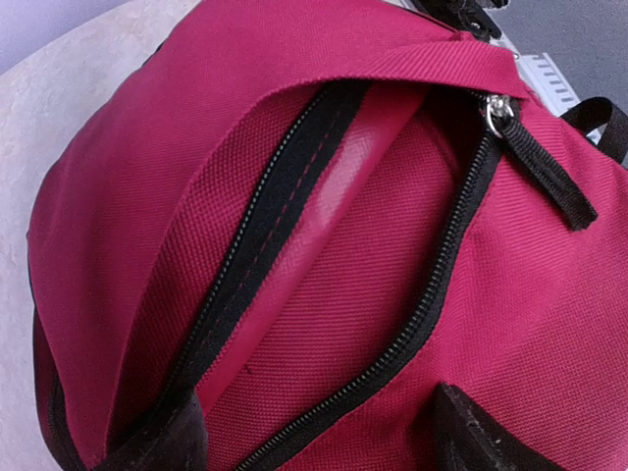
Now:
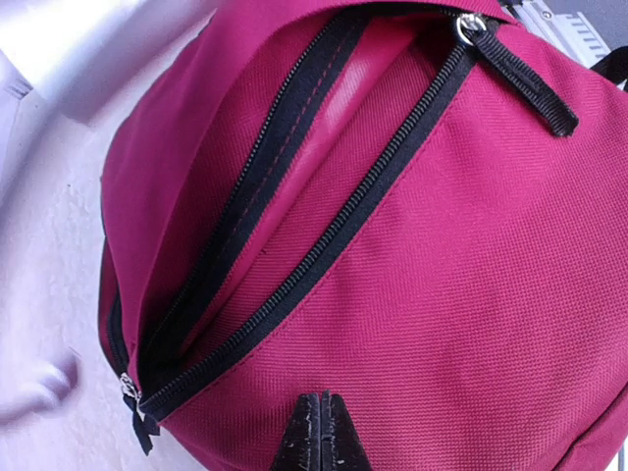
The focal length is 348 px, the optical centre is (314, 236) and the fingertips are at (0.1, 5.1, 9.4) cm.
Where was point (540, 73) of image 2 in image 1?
[562, 163]
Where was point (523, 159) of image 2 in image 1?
[543, 264]
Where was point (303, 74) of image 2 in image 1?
[294, 147]
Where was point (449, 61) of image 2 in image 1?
[478, 157]
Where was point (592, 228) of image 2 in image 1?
[604, 332]
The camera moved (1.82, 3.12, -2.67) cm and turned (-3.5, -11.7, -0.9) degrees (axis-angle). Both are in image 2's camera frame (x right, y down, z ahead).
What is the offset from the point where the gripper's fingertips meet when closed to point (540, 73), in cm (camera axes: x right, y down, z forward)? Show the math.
In image 1: (562, 163)
Lens distortion: noticeable, but triangulation still works here
Corrected for the turn = (562, 163) rotated by (3.5, 11.7, 0.9) degrees = (697, 129)
Disparity in x = 697 - 540 = 157 px
Pixels from centre = 697 - 314 = 383 px
Depth = (focal length * move right - pixels from centre * move ahead) / disparity = (348 * 1.82 - 383 * (-2.67)) / 157 = (633.36 - (-1022.61)) / 157 = 1655.97 / 157 = 10.5 cm
Right of the camera ~ 8.8 cm
Down from the camera ~ -6.4 cm
From the fingertips = (right, down, depth) - fingertips = (8.8, -6.4, 10.5) - (0.1, 5.1, 9.4) = (8.7, -11.5, 1.1) cm
Is that point where the fingertips would close? no
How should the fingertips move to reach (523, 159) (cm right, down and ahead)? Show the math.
In image 1: (543, 264)
Lens distortion: too large to triangulate
Depth by eye ~ 9.8 cm
Right of the camera ~ 6.9 cm
Down from the camera ~ -2.5 cm
From the fingertips = (right, down, depth) - fingertips = (6.9, -2.5, 9.8) - (0.1, 5.1, 9.4) = (6.8, -7.6, 0.4) cm
Is that point where the fingertips would close? no
